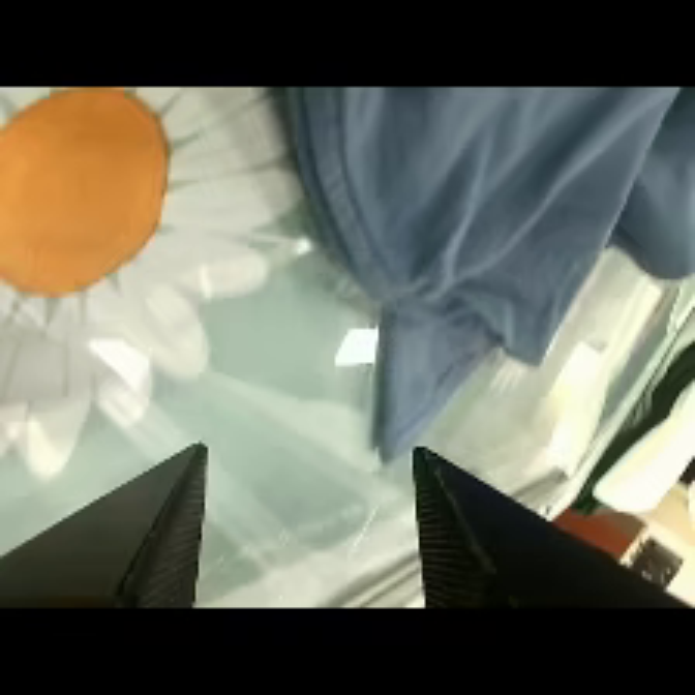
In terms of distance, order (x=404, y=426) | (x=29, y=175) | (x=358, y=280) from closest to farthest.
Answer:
(x=29, y=175) < (x=358, y=280) < (x=404, y=426)

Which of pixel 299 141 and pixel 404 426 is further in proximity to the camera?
pixel 404 426

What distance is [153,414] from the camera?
0.185 m

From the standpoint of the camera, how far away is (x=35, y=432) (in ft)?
0.516

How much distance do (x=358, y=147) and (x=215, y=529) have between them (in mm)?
129

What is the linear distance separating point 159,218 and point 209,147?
0.059 ft

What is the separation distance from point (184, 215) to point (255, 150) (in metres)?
0.022

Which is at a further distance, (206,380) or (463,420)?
(463,420)

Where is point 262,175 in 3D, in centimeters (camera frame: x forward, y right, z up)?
(17.0, -1.4, 4.2)

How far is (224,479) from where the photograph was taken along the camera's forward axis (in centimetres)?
23.0

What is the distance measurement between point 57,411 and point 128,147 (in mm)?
59

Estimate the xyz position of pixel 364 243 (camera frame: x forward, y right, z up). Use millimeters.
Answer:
(212, 12, 33)

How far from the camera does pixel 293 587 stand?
328 millimetres

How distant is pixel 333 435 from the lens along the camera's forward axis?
0.274 m

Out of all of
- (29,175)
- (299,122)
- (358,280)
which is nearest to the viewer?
(29,175)

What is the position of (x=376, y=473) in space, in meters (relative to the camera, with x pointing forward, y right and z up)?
(0.331, 0.023, -0.050)

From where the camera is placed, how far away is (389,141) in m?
0.195

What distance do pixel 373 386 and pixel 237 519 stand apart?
0.230ft

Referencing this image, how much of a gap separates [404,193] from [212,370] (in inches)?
2.97

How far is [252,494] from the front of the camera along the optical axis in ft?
0.820

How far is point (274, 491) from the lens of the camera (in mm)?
261

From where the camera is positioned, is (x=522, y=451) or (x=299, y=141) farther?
(x=522, y=451)

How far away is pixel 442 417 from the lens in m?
0.352
